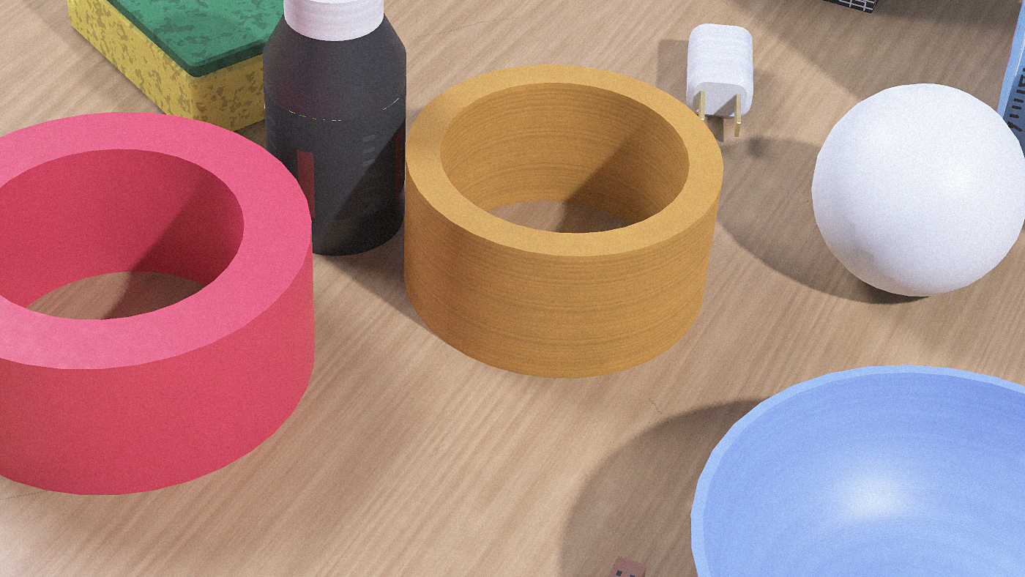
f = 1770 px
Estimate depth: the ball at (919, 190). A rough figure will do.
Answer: 52 centimetres
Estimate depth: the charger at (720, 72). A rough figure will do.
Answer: 63 centimetres
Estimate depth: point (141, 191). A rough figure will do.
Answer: 54 centimetres
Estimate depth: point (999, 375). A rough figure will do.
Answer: 54 centimetres
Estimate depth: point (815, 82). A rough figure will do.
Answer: 66 centimetres
